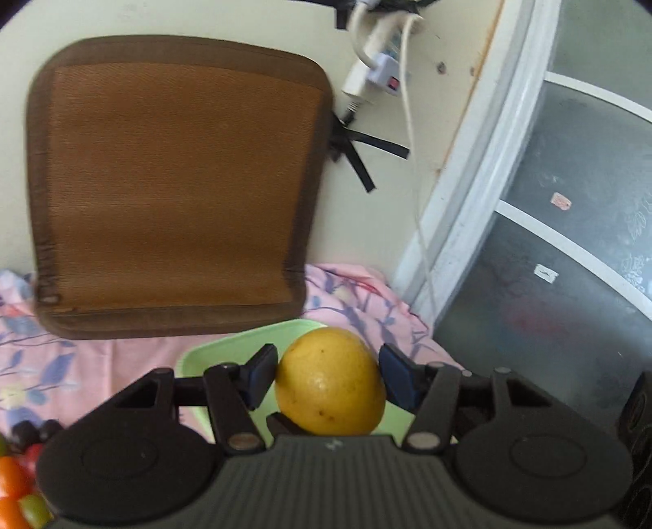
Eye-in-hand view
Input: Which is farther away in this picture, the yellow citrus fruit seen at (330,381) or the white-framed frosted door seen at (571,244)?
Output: white-framed frosted door
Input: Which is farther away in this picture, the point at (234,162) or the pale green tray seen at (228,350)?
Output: point at (234,162)
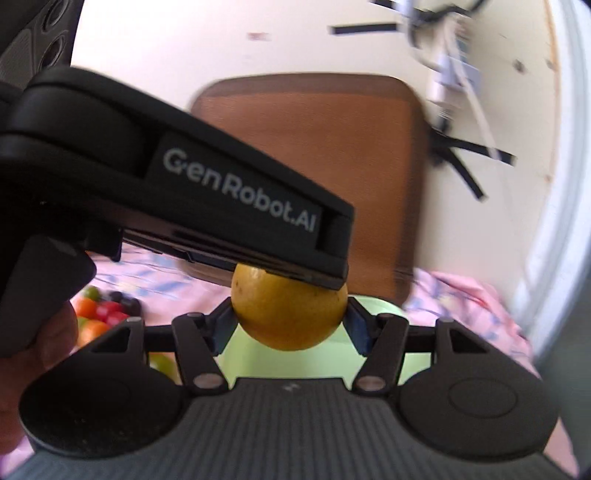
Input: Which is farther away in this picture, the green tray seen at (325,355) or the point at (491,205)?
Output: point at (491,205)
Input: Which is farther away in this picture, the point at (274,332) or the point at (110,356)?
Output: point at (274,332)
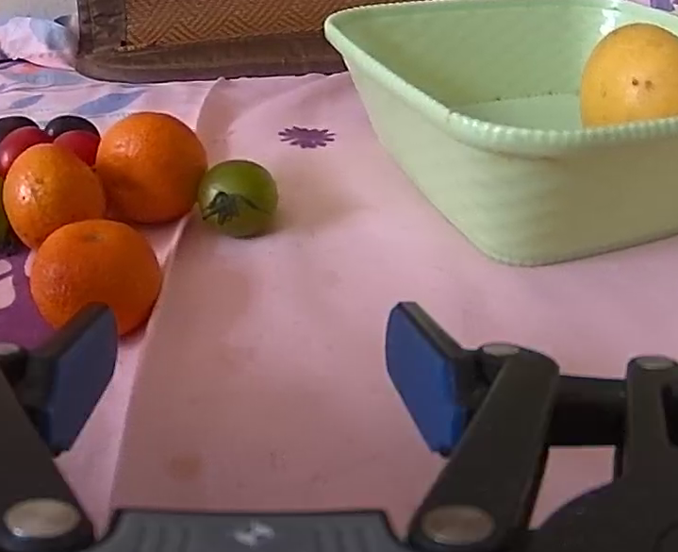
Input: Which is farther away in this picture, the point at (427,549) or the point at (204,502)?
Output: point at (204,502)
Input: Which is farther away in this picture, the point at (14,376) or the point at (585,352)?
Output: point at (585,352)
